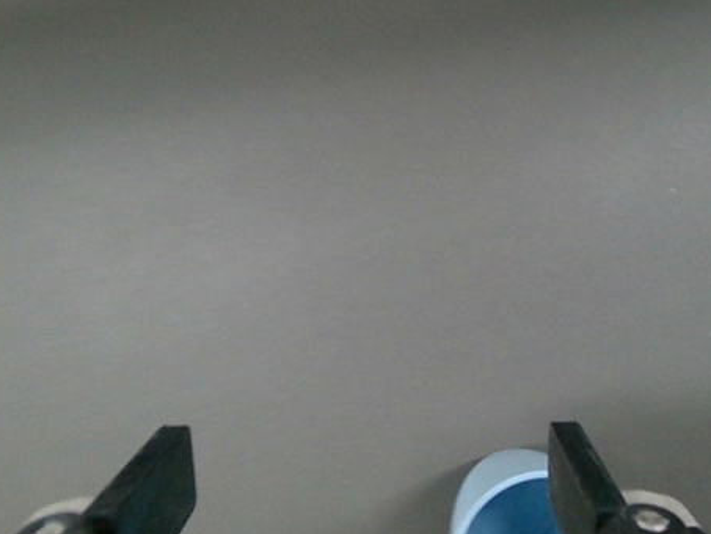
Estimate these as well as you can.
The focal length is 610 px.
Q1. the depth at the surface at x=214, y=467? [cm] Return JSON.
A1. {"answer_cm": 36.8}

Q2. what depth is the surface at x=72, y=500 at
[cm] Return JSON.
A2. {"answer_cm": 37.4}

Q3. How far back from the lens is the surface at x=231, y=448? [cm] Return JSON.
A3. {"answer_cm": 36.8}

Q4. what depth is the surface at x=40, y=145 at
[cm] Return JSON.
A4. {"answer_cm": 39.9}

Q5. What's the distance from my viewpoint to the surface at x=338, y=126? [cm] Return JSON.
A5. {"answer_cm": 37.9}

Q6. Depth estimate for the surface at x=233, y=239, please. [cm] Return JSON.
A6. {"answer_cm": 38.0}

